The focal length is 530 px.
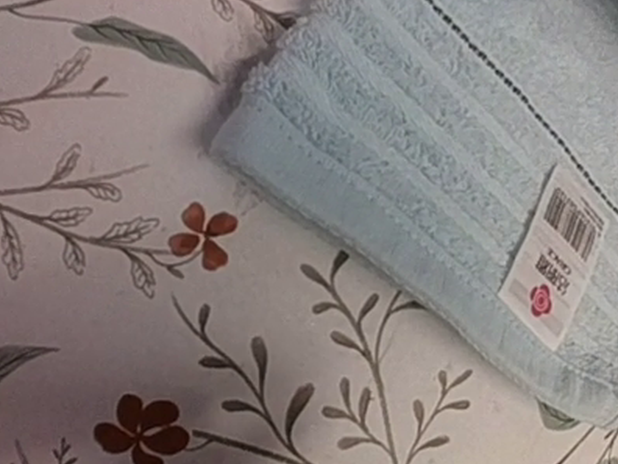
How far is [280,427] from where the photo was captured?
119 mm

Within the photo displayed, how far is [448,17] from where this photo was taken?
141 millimetres

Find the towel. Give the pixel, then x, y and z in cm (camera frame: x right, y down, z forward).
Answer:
(479, 102), at (4.9, -3.7, 14.4)

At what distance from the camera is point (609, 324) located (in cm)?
15.2

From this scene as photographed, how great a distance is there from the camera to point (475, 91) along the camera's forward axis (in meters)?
0.14

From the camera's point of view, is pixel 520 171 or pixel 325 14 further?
pixel 520 171

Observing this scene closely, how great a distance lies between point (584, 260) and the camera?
151 mm

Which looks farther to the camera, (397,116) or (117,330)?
(397,116)

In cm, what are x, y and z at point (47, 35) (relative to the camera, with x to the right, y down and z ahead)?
(-6.0, -4.4, 10.6)

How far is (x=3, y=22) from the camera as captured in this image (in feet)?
0.34

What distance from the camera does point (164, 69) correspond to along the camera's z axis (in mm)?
115

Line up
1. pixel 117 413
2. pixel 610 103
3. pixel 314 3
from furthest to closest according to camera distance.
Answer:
pixel 610 103 → pixel 314 3 → pixel 117 413

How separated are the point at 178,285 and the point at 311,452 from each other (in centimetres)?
5.1

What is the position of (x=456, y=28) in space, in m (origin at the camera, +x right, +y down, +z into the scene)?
(0.042, -0.059, 0.143)

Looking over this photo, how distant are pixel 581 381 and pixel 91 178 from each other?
5.70 inches

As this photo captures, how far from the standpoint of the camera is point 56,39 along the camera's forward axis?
10.7 cm

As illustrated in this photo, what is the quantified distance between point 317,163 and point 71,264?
0.193 ft

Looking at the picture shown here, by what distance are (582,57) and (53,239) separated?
0.17m
